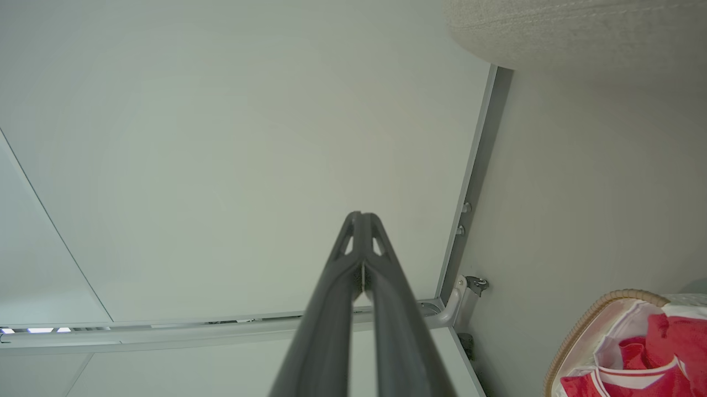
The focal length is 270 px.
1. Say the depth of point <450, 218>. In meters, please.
0.921 m or so.
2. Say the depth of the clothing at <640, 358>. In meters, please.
0.338 m or so.
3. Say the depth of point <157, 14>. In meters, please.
0.532 m or so.
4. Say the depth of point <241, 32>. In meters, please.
0.577 m or so.
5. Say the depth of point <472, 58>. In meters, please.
0.653 m or so.
